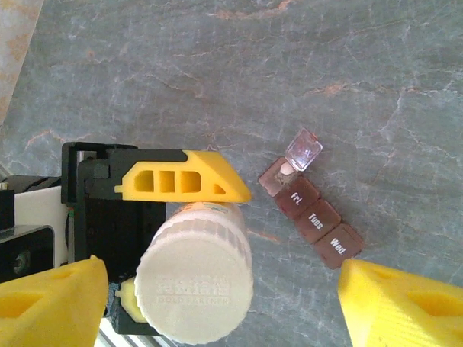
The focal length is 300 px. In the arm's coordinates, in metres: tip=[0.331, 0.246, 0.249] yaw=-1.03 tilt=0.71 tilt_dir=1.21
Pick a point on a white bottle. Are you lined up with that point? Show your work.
White bottle: at (194, 280)
Going straight down, the gripper lands at: (230, 269)
Error right in the image ≈ -0.011 m
Error up in the image ≈ -0.004 m
Image right, in the arm's axes = (cos(yaw), sin(yaw)) = (cos(-1.03), sin(-1.03)) = (0.515, -0.857)
Image up, in the arm's axes = (-sin(yaw), cos(yaw)) = (0.857, 0.515)
Move = error right * image right + error up * image up = -0.011 * (0.515, -0.857) + (-0.004) * (0.857, 0.515) = (-0.009, 0.007) m
New position = tip + move = (0.331, 0.246) + (-0.009, 0.007) = (0.322, 0.253) m
Length of the move = sqrt((-0.009)^2 + 0.007^2) = 0.011 m
Lined up (within 0.02 m)? 0.011 < 0.02, so yes
